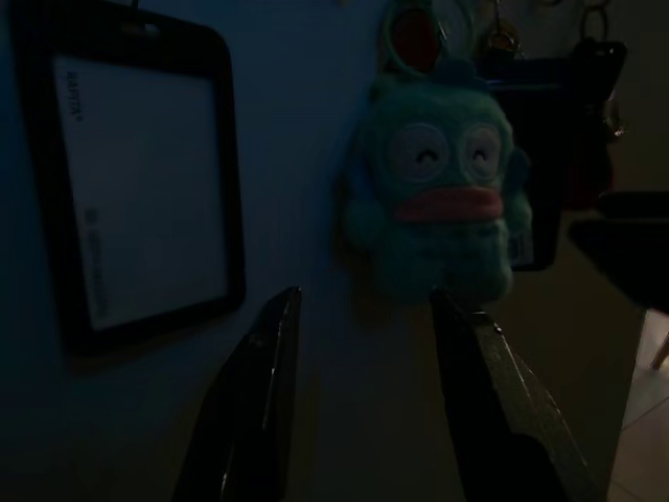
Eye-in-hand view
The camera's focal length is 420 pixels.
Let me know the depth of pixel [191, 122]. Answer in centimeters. 14.9 cm
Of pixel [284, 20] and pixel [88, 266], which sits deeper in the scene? pixel [284, 20]
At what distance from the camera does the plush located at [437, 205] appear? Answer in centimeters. 17.4 cm
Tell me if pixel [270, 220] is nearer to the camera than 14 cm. no
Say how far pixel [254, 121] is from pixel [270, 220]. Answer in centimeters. 4.0 cm
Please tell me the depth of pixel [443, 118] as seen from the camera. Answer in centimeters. 17.0 cm
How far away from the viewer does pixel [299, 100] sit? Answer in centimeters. 17.5 cm
